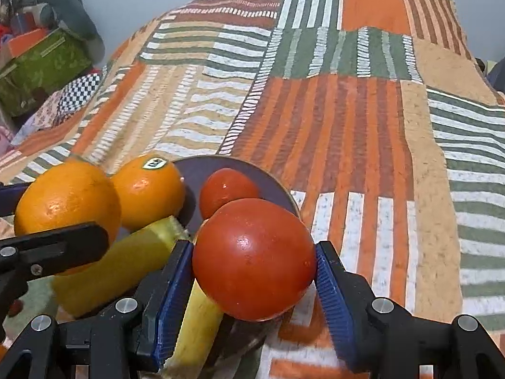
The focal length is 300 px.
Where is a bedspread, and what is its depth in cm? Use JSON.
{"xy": [355, 93], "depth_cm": 31.7}
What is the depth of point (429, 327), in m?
0.07
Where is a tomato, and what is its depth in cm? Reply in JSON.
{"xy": [253, 262], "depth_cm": 9.7}
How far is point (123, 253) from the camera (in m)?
0.19
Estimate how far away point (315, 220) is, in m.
0.21
